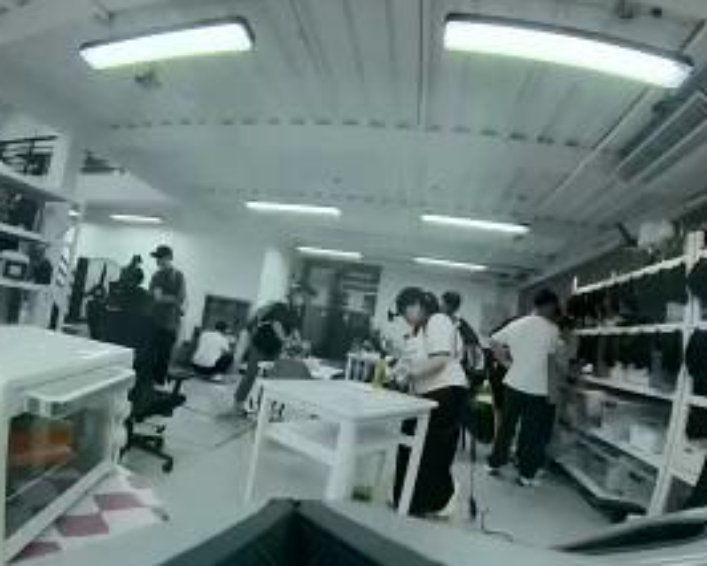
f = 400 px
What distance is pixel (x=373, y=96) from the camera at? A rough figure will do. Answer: 301cm.
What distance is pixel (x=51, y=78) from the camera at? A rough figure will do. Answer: 269cm.
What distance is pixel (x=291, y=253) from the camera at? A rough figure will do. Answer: 491cm.
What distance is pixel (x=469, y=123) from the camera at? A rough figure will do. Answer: 323cm.
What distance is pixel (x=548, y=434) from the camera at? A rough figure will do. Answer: 349cm.
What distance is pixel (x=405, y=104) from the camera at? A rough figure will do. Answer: 307cm.
